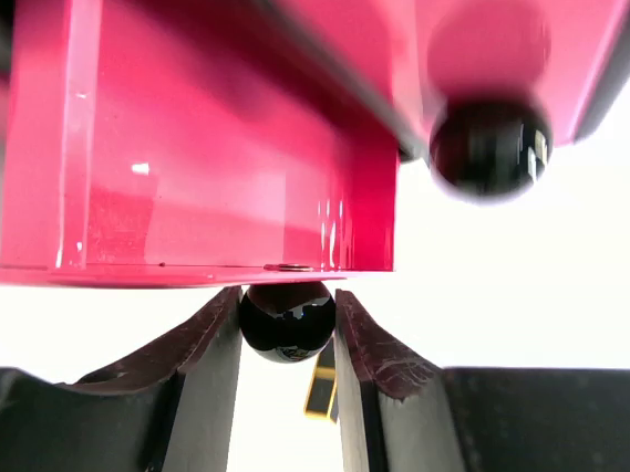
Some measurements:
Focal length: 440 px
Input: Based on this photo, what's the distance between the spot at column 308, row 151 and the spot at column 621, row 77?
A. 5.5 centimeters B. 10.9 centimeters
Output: B
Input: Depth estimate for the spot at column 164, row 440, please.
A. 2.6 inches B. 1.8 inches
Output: A
